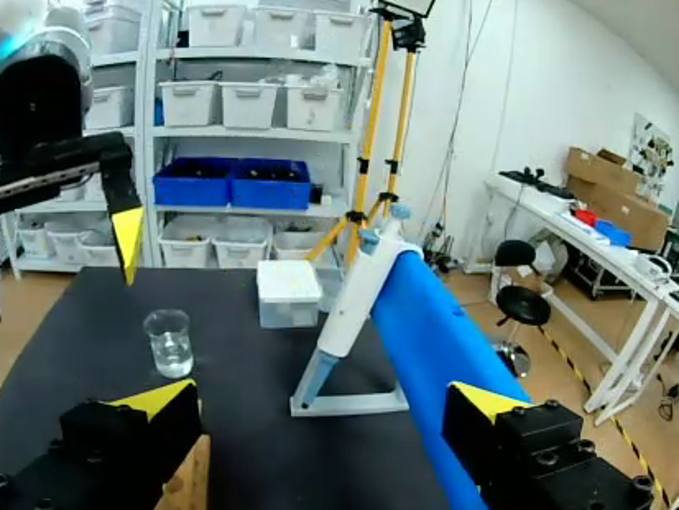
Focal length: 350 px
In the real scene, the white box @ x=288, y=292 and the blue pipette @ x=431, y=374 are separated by forty centimetres, point to point.
